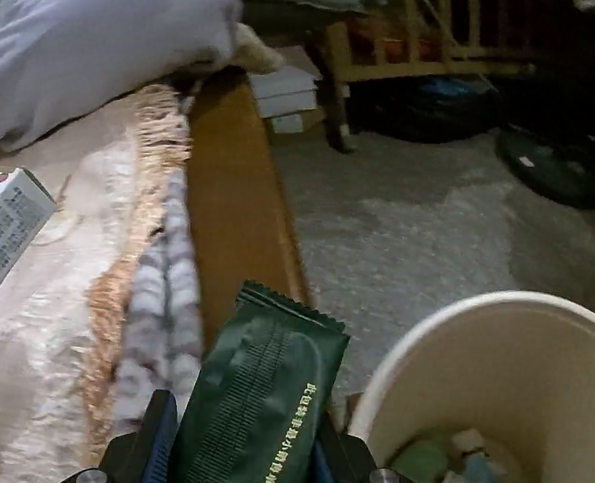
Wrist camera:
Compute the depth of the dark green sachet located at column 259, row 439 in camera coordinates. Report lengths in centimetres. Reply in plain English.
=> The estimated depth of the dark green sachet located at column 259, row 439 from the camera is 8.9 cm.
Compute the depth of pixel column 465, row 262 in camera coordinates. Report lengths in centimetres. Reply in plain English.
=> The estimated depth of pixel column 465, row 262 from the camera is 78.9 cm.
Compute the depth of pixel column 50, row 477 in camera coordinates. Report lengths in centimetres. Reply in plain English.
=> The estimated depth of pixel column 50, row 477 from the camera is 14.3 cm.
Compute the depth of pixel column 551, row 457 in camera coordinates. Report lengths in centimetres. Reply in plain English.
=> The estimated depth of pixel column 551, row 457 from the camera is 33.4 cm.
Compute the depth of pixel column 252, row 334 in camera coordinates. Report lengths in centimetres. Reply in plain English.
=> The estimated depth of pixel column 252, row 334 from the camera is 11.0 cm.
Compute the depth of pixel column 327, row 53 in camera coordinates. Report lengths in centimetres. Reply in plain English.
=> The estimated depth of pixel column 327, row 53 from the camera is 95.5 cm.
